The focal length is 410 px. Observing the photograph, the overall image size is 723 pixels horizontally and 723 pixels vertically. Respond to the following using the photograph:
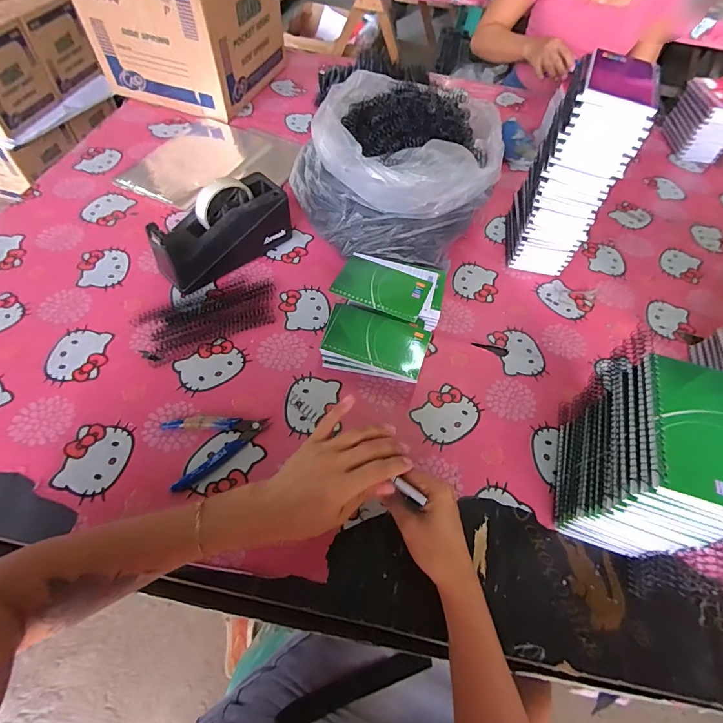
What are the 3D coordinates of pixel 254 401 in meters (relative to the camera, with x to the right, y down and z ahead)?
(-0.137, 0.051, 0.536)

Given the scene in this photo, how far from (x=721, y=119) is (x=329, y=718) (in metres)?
1.289

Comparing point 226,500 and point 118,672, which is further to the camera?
point 118,672

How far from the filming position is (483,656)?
0.361 m

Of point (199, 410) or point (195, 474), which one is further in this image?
point (199, 410)

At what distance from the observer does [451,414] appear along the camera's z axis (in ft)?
1.761

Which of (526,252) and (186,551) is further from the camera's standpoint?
(526,252)

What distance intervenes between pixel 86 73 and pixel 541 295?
7.866 feet

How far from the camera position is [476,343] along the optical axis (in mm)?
599

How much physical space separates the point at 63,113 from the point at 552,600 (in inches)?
98.46

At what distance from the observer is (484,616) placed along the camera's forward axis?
37.2 centimetres

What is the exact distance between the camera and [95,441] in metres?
0.503

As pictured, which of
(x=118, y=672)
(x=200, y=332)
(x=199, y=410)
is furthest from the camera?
(x=118, y=672)

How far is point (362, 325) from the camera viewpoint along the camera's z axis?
0.550m

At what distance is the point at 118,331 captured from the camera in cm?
58.4

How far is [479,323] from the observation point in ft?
2.027

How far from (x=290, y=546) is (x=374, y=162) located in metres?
0.470

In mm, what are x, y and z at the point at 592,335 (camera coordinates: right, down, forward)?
(360, -41, 612)

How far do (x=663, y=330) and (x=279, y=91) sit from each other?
38.76 inches

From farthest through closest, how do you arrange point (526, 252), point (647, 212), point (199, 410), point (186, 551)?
point (647, 212) > point (526, 252) > point (199, 410) > point (186, 551)

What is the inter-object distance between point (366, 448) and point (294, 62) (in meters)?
1.080

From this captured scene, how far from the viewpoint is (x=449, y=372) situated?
568 mm

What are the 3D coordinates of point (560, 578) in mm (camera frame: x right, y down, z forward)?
(216, 234, 442)
